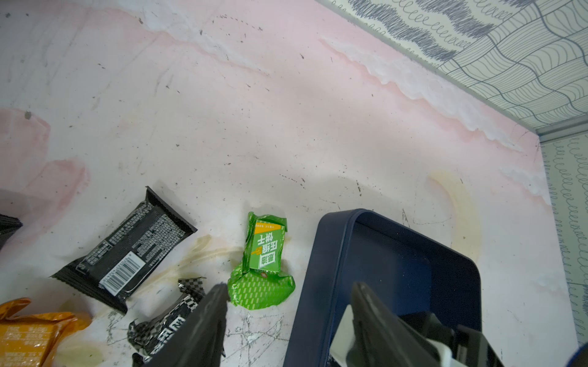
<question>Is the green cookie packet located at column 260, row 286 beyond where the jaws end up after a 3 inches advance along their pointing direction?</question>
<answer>no</answer>
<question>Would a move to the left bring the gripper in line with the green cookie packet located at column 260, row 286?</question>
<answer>yes</answer>
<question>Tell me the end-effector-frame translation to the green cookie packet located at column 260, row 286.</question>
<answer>1.0 inches left; 2.9 inches down; 2.3 inches forward</answer>
